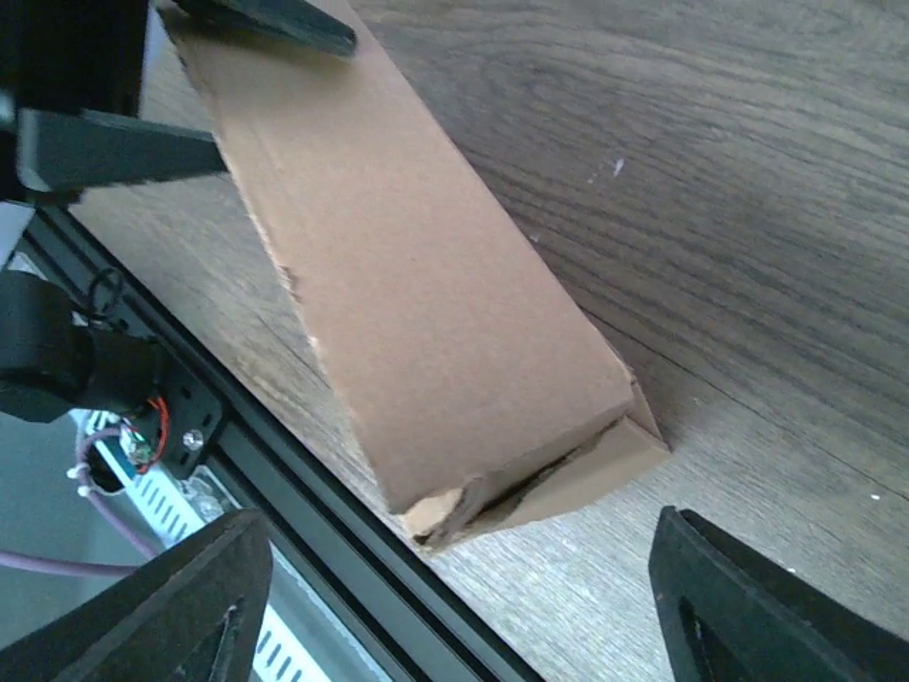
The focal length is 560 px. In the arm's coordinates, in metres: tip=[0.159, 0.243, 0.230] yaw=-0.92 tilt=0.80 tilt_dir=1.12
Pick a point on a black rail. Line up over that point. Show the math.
Black rail: pixel (286, 498)
Where the gripper would land: (638, 504)
Offset right in the image ~ -0.234 m
Offset up in the image ~ 0.000 m
Image right, in the arm's axes = (cos(yaw), sin(yaw)) = (cos(-0.92), sin(-0.92)) = (0.606, -0.796)
Image up, in the arm's axes = (-sin(yaw), cos(yaw)) = (0.796, 0.606)
Move = offset right * image right + offset up * image up = -0.234 * (0.606, -0.796) + 0.000 * (0.796, 0.606) = (-0.142, 0.186) m
Goal = tip + move = (0.159, 0.243) + (-0.142, 0.186) = (0.017, 0.429) m
Distance to move = sqrt((-0.142)**2 + 0.186**2) = 0.234 m
Lined up before moving (within 0.02 m)? 0.234 >= 0.02, so no
